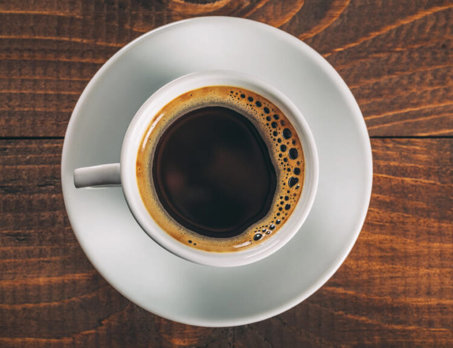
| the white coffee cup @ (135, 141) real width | 8.3 cm. |
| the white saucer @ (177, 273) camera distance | 28.8 cm. |
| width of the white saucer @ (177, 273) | 14.6 cm. |
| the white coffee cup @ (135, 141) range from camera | 26.2 cm. |
